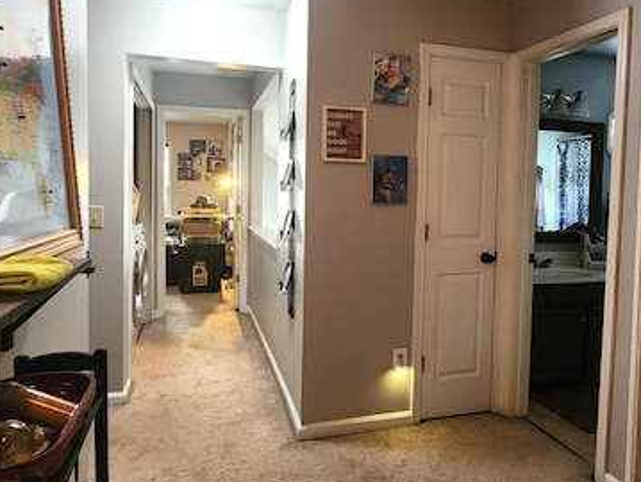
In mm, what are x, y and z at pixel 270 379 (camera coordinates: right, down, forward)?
(-339, 938, 3062)

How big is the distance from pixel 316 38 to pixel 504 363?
7.00ft

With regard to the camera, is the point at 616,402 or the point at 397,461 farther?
the point at 397,461

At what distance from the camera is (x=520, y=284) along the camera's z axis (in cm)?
249

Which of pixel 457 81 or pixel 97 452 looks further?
pixel 457 81

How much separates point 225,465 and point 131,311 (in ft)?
4.05

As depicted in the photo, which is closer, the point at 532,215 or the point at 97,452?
the point at 97,452

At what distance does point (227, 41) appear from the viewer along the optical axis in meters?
2.59

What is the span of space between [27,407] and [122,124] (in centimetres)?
203

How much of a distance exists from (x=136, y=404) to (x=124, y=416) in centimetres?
14

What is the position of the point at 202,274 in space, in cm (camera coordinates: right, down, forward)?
(-141, 36, 523)

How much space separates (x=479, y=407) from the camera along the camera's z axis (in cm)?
262

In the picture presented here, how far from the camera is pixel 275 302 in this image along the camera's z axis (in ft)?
10.2

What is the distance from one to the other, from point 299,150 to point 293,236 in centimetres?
50

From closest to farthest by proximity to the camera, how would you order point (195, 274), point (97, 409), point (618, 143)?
point (97, 409)
point (618, 143)
point (195, 274)

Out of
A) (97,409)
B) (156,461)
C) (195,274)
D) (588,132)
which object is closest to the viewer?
(97,409)

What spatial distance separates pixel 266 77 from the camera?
3317mm

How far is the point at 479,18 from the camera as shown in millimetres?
2318

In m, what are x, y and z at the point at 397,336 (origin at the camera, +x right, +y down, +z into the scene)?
(0.43, 0.52, 2.42)

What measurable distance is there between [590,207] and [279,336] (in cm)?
248

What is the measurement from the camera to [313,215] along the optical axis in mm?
2224

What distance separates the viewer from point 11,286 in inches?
30.7

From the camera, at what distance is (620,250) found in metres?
1.76
